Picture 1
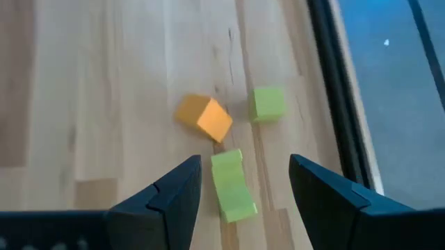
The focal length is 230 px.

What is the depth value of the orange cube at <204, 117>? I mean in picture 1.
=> Along the camera's viewing axis, the orange cube at <204, 117> is 21.5cm out.
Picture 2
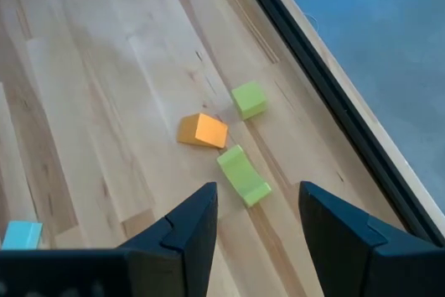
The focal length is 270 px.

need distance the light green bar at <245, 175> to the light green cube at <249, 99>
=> The distance separating the light green bar at <245, 175> and the light green cube at <249, 99> is roughly 8.5cm.
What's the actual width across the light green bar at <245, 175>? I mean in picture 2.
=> In reality, the light green bar at <245, 175> is 3.1cm wide.
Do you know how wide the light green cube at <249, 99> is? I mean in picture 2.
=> The span of the light green cube at <249, 99> from edge to edge is 3.4cm.
